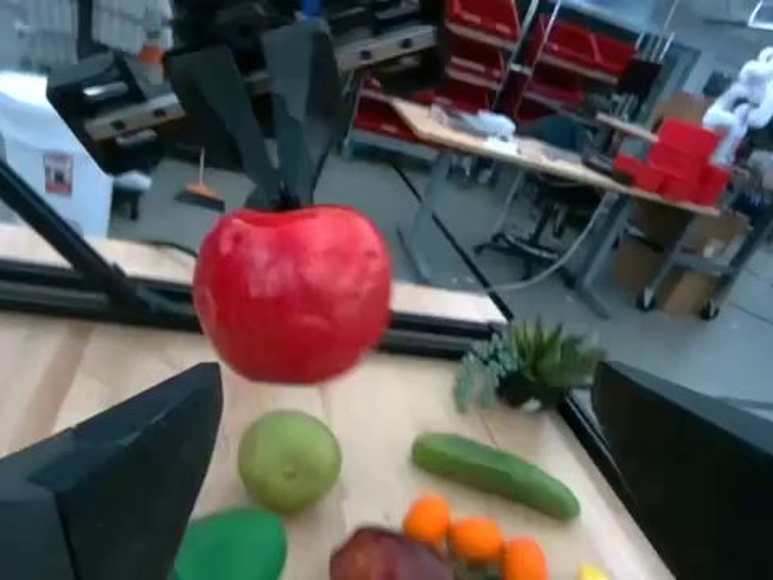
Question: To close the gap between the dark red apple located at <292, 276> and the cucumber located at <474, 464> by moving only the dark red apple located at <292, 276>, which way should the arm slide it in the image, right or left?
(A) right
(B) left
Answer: A

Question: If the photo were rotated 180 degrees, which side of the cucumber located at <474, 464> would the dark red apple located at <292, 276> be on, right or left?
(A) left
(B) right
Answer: B

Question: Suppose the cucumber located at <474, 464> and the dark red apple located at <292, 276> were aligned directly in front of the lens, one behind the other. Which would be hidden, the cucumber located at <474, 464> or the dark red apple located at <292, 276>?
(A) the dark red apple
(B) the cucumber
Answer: B

